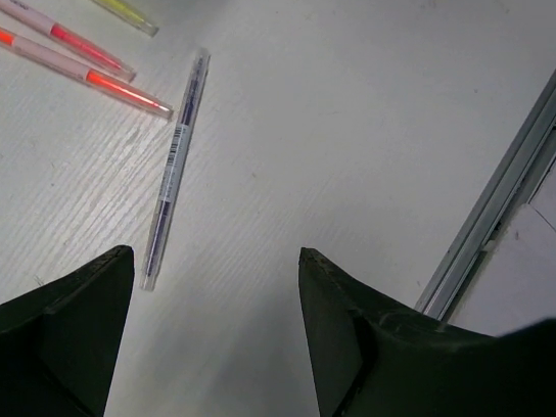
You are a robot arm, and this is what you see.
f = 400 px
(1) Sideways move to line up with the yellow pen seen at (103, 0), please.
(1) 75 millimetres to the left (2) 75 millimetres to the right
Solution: 1
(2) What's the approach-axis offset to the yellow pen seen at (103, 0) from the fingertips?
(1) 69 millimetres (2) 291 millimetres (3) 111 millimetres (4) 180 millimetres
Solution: 4
